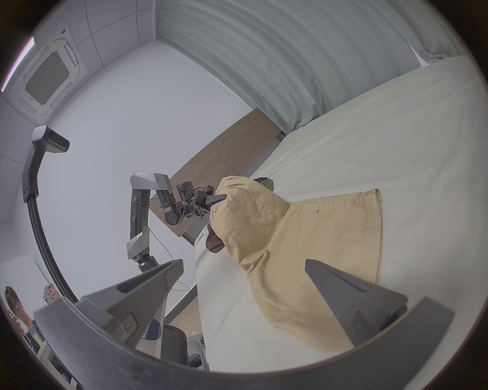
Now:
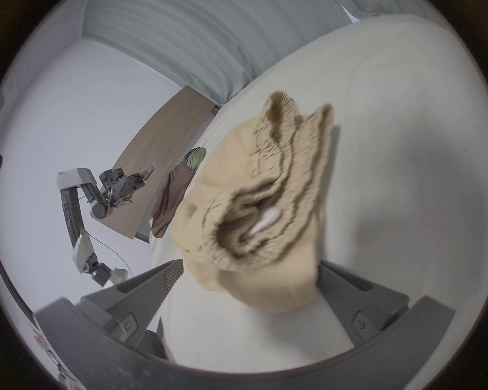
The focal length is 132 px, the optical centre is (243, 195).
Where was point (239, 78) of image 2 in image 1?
[309, 109]
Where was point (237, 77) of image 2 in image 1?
[307, 108]
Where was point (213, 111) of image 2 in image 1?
[278, 137]
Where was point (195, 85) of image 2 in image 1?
[264, 109]
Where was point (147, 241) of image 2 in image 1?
[193, 243]
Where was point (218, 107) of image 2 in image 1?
[284, 133]
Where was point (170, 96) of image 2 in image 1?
[241, 116]
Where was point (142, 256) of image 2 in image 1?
[183, 254]
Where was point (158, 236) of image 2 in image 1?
[213, 251]
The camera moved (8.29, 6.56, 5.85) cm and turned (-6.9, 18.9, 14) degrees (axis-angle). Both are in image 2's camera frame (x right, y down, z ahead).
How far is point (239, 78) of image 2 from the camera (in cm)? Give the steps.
In image 1: (309, 109)
Lens distortion: too large to triangulate
Depth ≈ 92.8 cm
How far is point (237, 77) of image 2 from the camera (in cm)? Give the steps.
In image 1: (307, 108)
Lens distortion: too large to triangulate
Depth ≈ 92.9 cm
